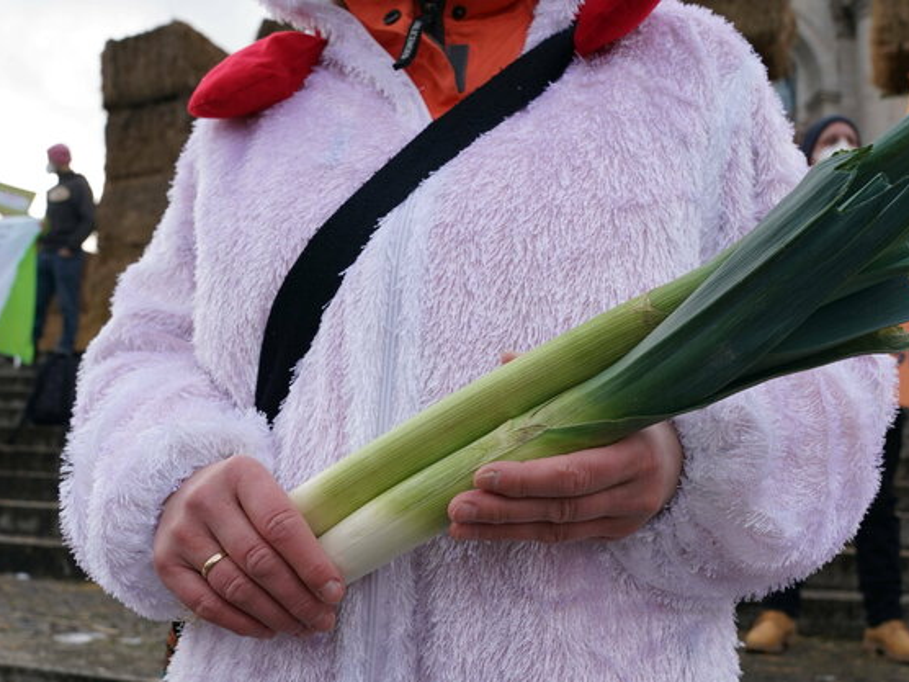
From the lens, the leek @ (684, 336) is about 36.6 in away.
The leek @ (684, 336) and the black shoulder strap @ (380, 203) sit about 9.9 in from each other.
